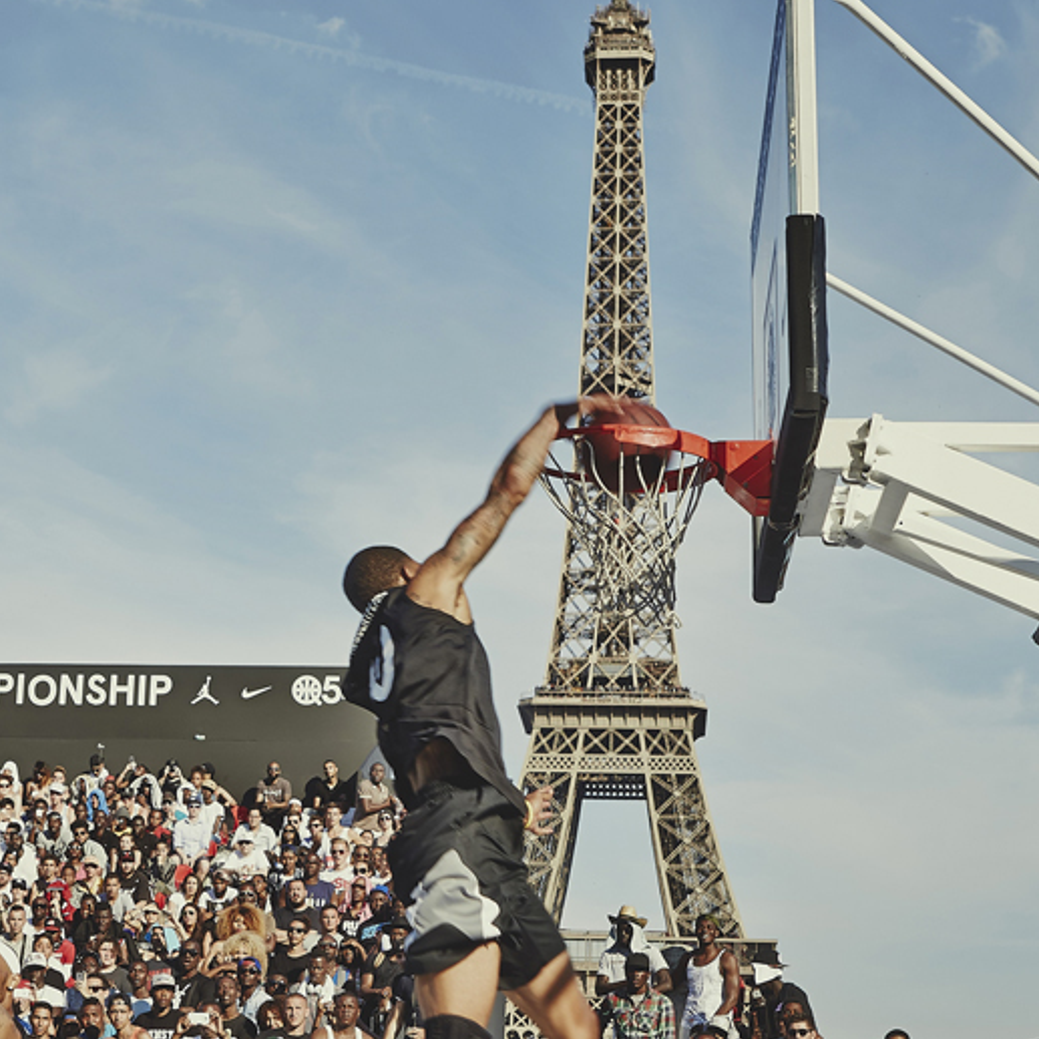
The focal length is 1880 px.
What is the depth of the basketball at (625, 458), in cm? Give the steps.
Edges: (623, 398), (623, 494)
True span ≈ 30.6 cm
Span in the image = 494 - 398 = 96 px
Distance from the camera = focal length · true span / span in the image = 1880 · 30.6 / 96 = 599.2 cm
